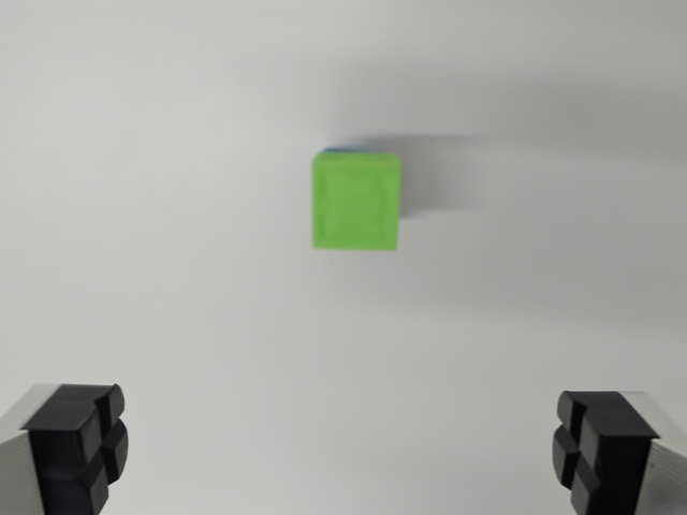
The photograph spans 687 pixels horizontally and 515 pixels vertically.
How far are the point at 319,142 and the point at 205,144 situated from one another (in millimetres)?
88

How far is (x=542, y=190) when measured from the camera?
429 millimetres

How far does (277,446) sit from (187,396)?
94 millimetres

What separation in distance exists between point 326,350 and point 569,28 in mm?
314

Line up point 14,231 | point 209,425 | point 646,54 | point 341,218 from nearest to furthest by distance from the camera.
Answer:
point 341,218 → point 646,54 → point 14,231 → point 209,425

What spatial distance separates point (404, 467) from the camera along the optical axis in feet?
1.658

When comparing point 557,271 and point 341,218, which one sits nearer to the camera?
point 341,218

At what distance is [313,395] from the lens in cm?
48.5

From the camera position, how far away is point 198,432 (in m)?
0.498

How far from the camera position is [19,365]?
480 millimetres

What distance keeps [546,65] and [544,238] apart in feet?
0.433

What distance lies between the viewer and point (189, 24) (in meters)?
0.399

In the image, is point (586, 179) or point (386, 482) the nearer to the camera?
point (586, 179)

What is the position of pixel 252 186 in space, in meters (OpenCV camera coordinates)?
(-0.079, -0.058, 0.432)

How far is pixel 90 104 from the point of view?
41.6 cm

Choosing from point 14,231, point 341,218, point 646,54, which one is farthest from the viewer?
point 14,231

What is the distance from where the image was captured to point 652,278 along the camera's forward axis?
1.473 ft

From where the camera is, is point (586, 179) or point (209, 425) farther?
point (209, 425)

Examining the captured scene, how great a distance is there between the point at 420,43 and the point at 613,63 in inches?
5.61

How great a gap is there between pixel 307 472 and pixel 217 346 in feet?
0.489

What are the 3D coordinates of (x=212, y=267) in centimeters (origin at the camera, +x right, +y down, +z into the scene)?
(-11.6, 0.7, 45.2)

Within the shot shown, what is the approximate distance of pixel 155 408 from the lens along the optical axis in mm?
491

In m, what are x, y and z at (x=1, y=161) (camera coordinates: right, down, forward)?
(-0.275, -0.077, 0.429)
